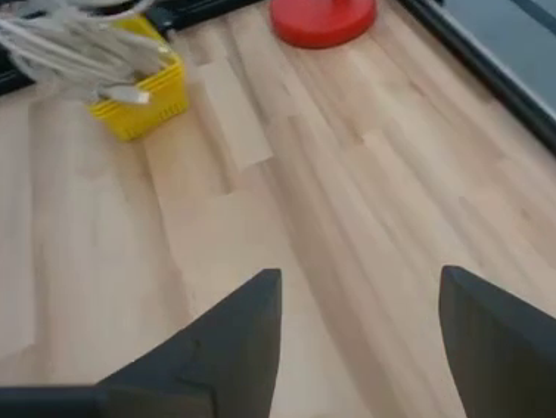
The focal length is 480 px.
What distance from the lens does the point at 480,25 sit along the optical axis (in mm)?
1871

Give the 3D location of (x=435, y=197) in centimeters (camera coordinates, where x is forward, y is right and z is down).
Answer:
(45.7, 15.5, -1.1)

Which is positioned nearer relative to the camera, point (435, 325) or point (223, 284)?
point (435, 325)

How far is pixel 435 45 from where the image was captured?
1.925 ft

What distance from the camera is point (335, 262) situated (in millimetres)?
440

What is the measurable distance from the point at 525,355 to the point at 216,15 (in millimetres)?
731

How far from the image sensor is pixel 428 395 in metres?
0.358

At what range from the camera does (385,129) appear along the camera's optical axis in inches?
20.55

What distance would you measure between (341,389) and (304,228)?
15.7 centimetres

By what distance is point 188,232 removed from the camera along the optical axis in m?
0.496

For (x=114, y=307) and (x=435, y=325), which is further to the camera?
(x=114, y=307)

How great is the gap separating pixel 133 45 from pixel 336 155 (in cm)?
24.1

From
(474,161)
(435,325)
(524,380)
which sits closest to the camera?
(524,380)

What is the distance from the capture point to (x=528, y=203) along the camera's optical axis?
17.00 inches

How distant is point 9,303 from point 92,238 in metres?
0.096

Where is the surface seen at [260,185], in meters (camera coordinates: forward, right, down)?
(0.512, -0.017, -0.025)

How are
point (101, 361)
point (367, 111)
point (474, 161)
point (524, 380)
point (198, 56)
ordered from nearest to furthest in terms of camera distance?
point (524, 380) → point (101, 361) → point (474, 161) → point (367, 111) → point (198, 56)

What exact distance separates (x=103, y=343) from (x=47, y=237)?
0.155 m

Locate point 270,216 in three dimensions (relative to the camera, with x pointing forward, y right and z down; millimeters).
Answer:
(486, -6, 7)

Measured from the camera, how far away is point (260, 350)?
0.259ft

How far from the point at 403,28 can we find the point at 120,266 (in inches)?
17.87

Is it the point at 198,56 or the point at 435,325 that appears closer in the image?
the point at 435,325

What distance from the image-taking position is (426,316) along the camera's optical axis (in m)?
0.392
